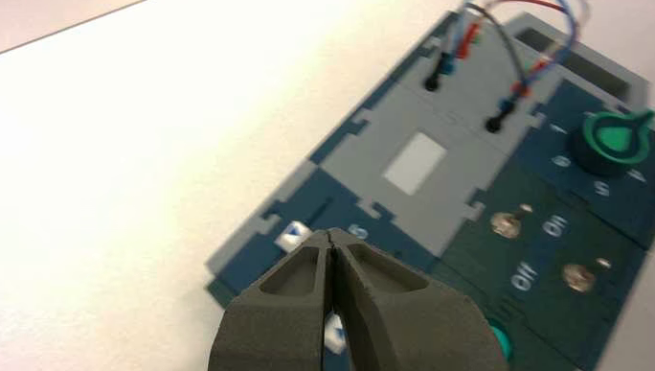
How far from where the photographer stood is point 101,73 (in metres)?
0.41

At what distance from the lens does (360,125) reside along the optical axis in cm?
30.8

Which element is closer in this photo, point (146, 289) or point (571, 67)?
point (146, 289)

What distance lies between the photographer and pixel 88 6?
17.26 inches

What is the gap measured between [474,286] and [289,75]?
27.3cm

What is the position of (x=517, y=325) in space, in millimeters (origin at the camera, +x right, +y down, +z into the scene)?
(115, 85, 261)

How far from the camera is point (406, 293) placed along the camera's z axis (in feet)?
0.29

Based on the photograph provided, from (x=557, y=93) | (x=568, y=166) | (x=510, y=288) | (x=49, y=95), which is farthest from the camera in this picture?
(x=49, y=95)

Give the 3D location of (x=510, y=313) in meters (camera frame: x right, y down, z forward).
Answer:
(0.112, 0.078, 0.264)

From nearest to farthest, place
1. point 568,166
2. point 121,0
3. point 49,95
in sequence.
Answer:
point 568,166 < point 49,95 < point 121,0

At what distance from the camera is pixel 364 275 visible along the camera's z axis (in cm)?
9.9

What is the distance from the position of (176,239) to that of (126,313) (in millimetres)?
68

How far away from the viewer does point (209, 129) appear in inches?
15.40

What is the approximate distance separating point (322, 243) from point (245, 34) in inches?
14.92

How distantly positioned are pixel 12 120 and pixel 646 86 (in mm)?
564

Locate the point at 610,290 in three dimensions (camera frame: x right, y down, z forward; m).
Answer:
(0.181, 0.068, 0.278)

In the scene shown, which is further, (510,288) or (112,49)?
(112,49)

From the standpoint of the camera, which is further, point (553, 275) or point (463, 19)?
point (463, 19)

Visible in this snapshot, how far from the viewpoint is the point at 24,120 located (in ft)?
1.23

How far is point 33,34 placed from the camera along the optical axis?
0.41m

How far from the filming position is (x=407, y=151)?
0.997ft

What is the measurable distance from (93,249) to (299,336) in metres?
0.32

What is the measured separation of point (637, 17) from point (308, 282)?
2.007ft
